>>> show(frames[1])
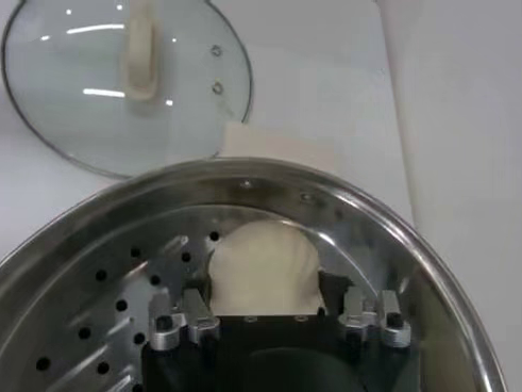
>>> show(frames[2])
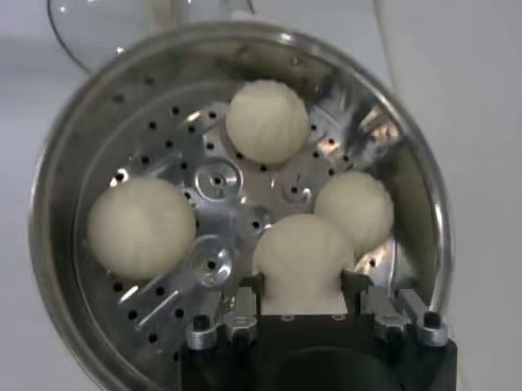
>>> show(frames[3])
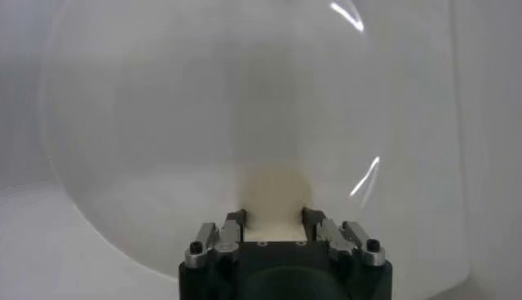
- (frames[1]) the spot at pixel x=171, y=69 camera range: 0.438 m
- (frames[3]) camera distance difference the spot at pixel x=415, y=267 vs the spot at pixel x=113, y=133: 0.114 m
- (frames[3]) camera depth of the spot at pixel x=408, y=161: 0.322 m
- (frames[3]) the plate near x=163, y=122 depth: 0.231 m
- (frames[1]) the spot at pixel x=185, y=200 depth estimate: 0.222 m
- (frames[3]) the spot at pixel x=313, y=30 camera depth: 0.268 m
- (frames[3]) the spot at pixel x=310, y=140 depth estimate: 0.273 m
